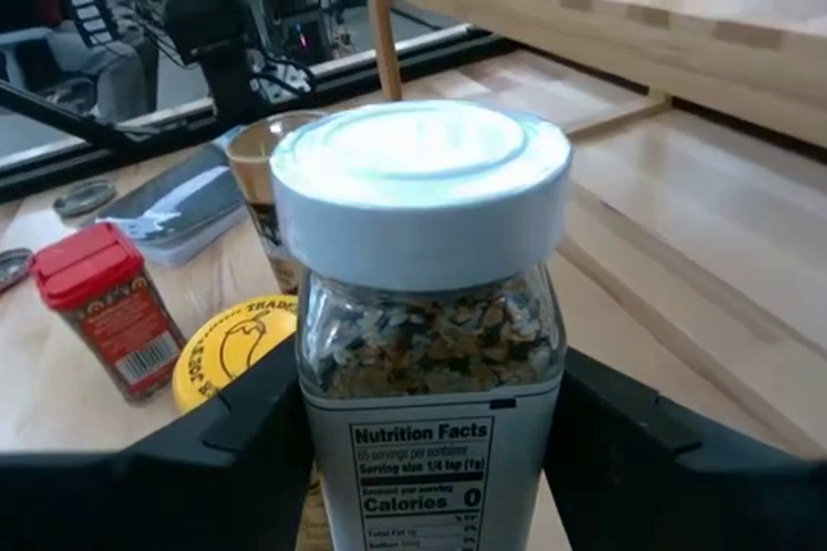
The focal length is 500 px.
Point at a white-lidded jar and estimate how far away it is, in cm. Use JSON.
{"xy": [421, 184], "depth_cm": 6.4}
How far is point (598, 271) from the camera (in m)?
0.291
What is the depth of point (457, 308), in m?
0.070
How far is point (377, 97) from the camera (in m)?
0.586
